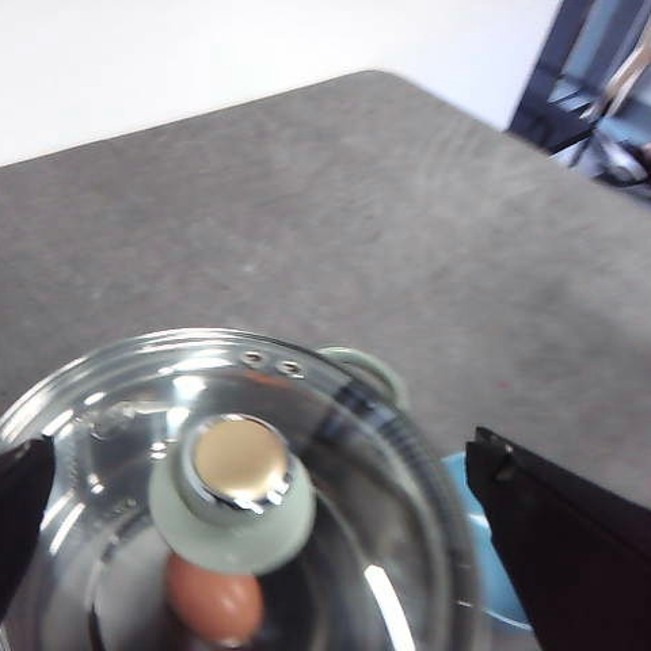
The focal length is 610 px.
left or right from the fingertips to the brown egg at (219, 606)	Left
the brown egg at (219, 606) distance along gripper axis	5.3 inches
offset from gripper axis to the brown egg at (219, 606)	Left by 0.9 inches; down by 7.0 inches
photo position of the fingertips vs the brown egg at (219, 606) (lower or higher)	Higher
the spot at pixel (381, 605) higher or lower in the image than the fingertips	Lower
